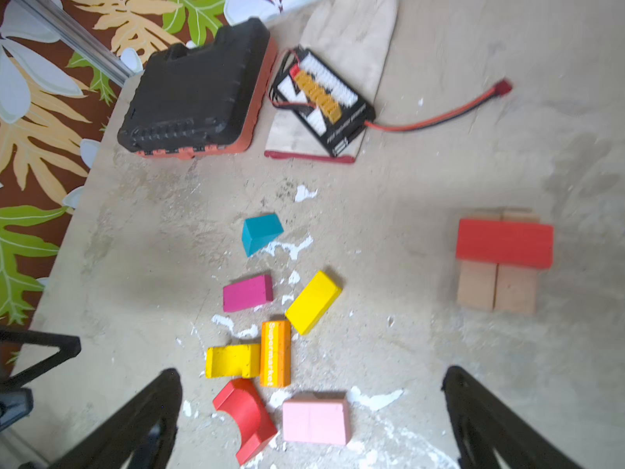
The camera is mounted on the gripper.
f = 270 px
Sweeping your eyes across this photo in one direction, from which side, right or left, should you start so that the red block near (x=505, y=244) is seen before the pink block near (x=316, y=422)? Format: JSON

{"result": "right"}

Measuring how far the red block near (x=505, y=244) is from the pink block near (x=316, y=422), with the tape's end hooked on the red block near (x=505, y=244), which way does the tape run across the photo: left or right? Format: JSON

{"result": "left"}

